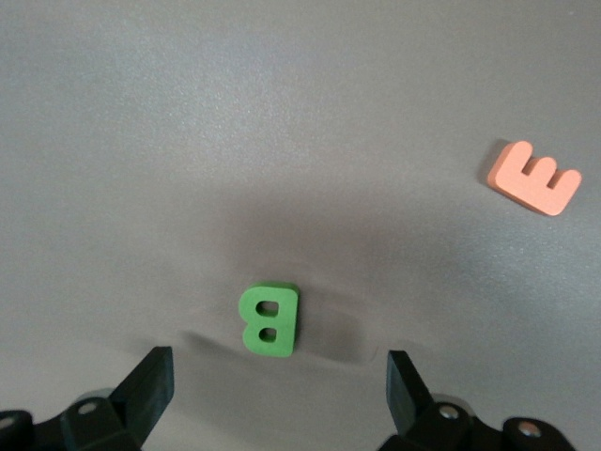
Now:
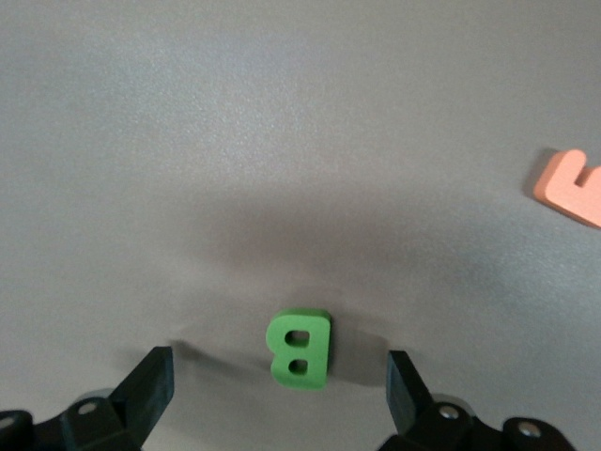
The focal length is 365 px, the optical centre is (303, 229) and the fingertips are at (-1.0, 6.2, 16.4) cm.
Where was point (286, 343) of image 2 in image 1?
[257, 313]
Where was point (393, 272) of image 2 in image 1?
[359, 251]
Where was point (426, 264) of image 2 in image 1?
[388, 244]
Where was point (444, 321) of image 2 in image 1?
[404, 297]
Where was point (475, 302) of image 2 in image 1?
[432, 279]
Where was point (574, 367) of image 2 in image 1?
[519, 341]
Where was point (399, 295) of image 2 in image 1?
[363, 271]
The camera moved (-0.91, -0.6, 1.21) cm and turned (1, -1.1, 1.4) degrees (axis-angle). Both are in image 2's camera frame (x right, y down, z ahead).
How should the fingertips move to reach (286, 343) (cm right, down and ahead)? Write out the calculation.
In image 1: (257, 313)
Lens distortion: small
Without the rotation = (257, 313) rotated by (-1, 1.1, -1.4) degrees = (266, 321)
Parallax in y = 321 - 343 = -22 px
Pixels from centre = 321 - 229 = 92 px
Depth = (focal length · move down - pixels from centre · move ahead) / parallax = (365 · (-0.6) - 92 · 1.21) / (-22) = (-219 - 111.32) / (-22) = -330.32 / (-22) = 15.0 cm
Right of the camera = (x - centre x) · depth / focal length = (286 - 303) · 15.0 / 365 = -0.7 cm
Down from the camera = (y - centre y) · depth / focal length = (343 - 229) · 15.0 / 365 = 4.7 cm
Offset = (right, down, depth) - fingertips = (-0.7, 4.7, 15.0) - (-1.0, 6.2, 16.4) = (0.3, -1.5, -1.4) cm
Is that point where the fingertips would close? maybe
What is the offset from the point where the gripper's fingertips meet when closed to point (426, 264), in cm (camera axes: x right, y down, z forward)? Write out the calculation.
In image 1: (388, 244)
Lens distortion: small
Without the rotation = (388, 244) rotated by (-1, 1.1, -1.4) degrees = (396, 248)
Parallax in x = 396 - 426 = -30 px
Pixels from centre = 396 - 303 = 93 px
Depth = (focal length · move right - pixels from centre · move ahead) / parallax = (365 · (-0.91) - 93 · 1.21) / (-30) = (-332.15 - 112.53) / (-30) = -444.68 / (-30) = 14.8 cm
Right of the camera = (x - centre x) · depth / focal length = (426 - 303) · 14.8 / 365 = 5.0 cm
Down from the camera = (y - centre y) · depth / focal length = (264 - 229) · 14.8 / 365 = 1.4 cm
Offset = (right, down, depth) - fingertips = (5.0, 1.4, 14.8) - (-1.0, 6.2, 16.4) = (6.0, -4.8, -1.6) cm
Is that point where the fingertips would close? no
